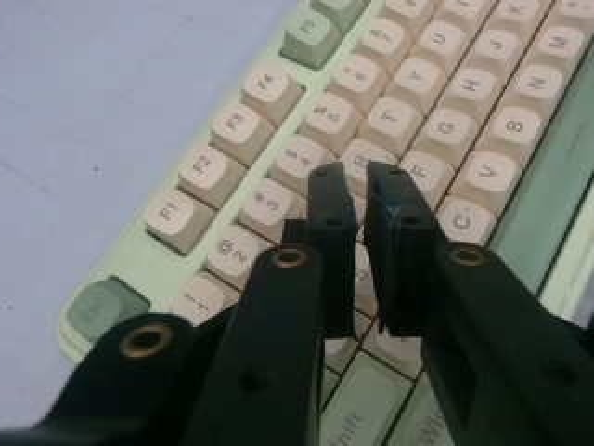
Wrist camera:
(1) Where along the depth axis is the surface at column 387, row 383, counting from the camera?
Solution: 4.2 inches.
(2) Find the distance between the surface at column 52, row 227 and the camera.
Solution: 7.9 inches.
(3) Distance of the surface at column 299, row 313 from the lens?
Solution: 2.5 inches.
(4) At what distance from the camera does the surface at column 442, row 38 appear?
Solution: 5.6 inches.
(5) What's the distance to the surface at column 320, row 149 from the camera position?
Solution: 5.3 inches.
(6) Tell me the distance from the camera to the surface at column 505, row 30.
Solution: 5.5 inches.
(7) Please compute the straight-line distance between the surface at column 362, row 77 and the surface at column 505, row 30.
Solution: 2.2 inches.
